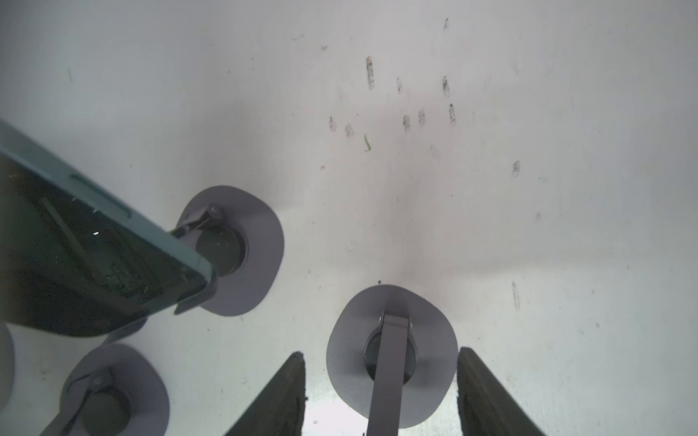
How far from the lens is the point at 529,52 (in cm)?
16.4

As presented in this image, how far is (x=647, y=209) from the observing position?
15.1cm

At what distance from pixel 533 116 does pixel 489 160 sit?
39mm

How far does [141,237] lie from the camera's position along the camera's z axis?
8.7 cm

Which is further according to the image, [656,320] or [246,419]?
[656,320]

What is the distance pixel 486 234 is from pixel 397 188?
0.210 ft

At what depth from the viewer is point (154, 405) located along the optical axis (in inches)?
6.81

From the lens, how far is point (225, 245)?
168mm

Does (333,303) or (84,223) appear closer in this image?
(84,223)

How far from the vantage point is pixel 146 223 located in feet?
0.291

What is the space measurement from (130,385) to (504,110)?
0.318 metres

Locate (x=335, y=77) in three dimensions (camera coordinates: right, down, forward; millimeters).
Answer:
(-25, -101, 175)

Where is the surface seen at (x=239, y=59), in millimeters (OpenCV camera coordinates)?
(-98, -117, 182)

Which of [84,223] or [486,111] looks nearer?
[84,223]

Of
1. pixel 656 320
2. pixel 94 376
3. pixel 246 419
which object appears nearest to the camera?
pixel 246 419

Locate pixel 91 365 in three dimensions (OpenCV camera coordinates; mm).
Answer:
(-204, 94, 178)

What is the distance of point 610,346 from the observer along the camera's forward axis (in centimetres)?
14.9

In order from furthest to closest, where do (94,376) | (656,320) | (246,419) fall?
(94,376), (656,320), (246,419)

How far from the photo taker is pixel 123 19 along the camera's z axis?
0.626 ft

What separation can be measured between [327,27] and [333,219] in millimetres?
133

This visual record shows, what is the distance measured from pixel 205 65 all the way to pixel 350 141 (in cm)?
12.6

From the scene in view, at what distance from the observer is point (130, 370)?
0.576 feet

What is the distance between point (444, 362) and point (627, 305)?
117 mm
